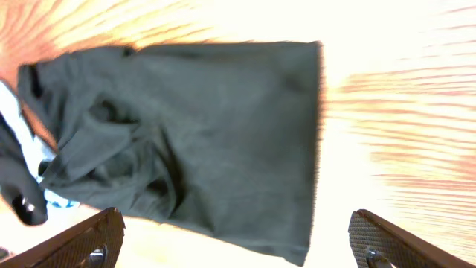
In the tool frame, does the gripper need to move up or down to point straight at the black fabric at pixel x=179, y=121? down
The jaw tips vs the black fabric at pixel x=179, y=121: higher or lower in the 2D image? lower
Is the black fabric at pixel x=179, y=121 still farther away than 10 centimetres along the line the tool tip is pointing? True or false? true
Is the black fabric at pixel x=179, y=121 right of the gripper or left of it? left
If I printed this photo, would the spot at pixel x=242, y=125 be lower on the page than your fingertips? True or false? false
